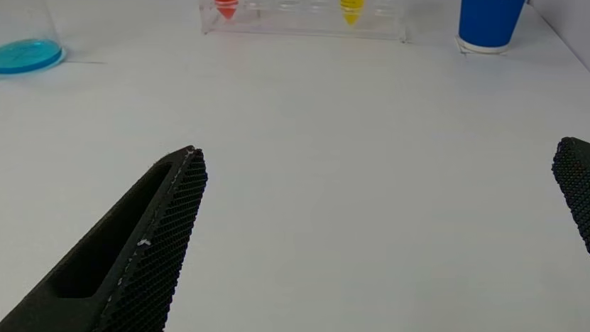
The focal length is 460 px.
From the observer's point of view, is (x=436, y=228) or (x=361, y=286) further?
(x=436, y=228)

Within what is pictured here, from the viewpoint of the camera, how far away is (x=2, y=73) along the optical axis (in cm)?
47.4

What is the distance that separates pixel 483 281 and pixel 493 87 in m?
0.250

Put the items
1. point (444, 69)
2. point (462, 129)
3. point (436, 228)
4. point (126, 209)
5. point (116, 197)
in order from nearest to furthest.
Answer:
1. point (126, 209)
2. point (436, 228)
3. point (116, 197)
4. point (462, 129)
5. point (444, 69)

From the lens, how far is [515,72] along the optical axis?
0.467 m

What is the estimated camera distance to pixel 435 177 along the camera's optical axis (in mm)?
332

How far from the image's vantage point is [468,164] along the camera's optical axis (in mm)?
342

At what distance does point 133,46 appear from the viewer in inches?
20.50

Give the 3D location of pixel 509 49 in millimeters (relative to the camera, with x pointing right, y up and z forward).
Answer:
(248, 135, 513)

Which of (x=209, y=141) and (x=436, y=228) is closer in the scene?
(x=436, y=228)

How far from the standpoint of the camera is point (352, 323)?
0.780 ft

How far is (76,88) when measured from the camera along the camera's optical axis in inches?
17.67

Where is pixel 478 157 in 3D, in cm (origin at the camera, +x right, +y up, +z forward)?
(14.5, 0.7, 35.0)

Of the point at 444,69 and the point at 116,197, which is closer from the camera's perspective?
the point at 116,197

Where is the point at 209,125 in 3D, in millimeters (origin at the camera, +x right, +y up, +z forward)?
(-70, 33, 393)

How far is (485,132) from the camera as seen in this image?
37.8 centimetres

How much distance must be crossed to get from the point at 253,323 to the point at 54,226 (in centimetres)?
15.0

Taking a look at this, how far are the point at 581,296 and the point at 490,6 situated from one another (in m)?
0.328

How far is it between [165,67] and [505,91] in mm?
338

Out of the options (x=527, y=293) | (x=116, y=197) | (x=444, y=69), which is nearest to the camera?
(x=527, y=293)

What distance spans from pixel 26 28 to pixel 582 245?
1.644 ft

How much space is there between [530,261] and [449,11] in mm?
436

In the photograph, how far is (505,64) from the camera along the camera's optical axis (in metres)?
0.479
